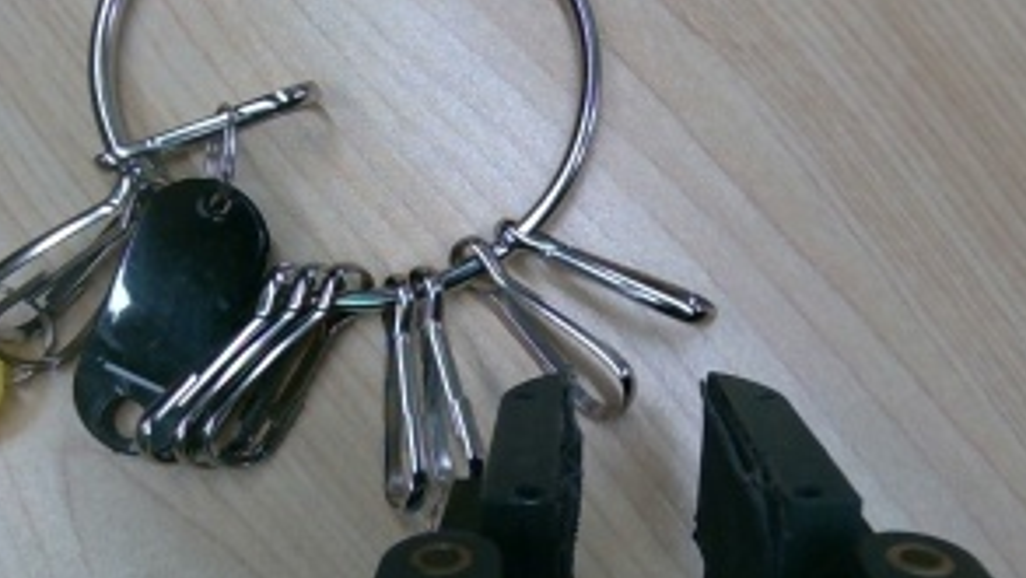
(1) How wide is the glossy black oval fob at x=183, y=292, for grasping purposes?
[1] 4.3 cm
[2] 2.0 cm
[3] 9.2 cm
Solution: [2] 2.0 cm
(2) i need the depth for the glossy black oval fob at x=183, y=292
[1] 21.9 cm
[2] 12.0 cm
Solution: [2] 12.0 cm
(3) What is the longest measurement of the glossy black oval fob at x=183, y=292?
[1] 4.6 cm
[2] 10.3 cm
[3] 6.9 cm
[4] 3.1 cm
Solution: [1] 4.6 cm
